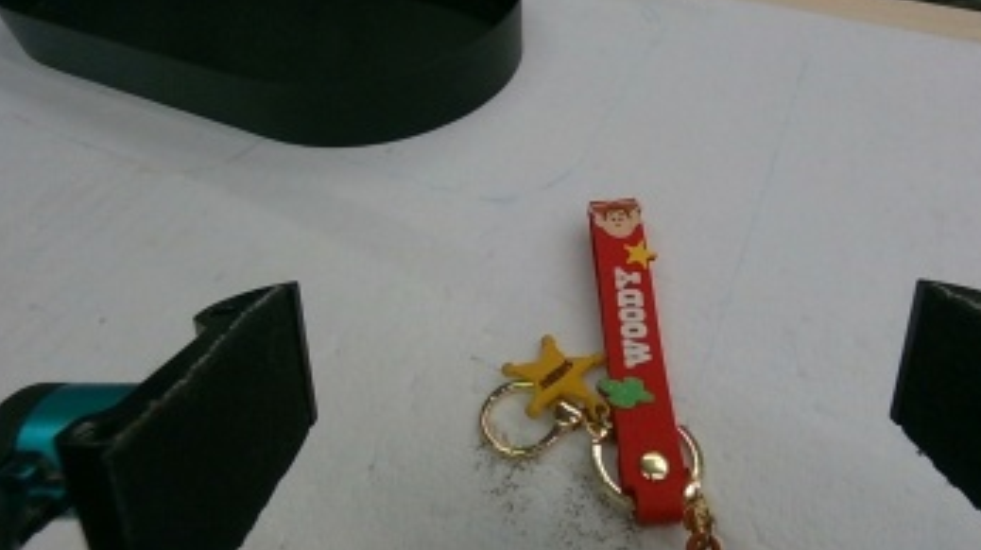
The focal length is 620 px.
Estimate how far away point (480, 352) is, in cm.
18.8
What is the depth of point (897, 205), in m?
0.226
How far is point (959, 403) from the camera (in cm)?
8.1
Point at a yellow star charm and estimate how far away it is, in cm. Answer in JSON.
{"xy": [554, 372], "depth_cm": 17.6}
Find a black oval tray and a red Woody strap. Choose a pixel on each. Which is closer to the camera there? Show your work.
Black oval tray: pixel (338, 43), depth ≈ 31.1 cm
Red Woody strap: pixel (653, 474), depth ≈ 15.5 cm
Depths: 15.5 < 31.1
Closer to the camera: red Woody strap
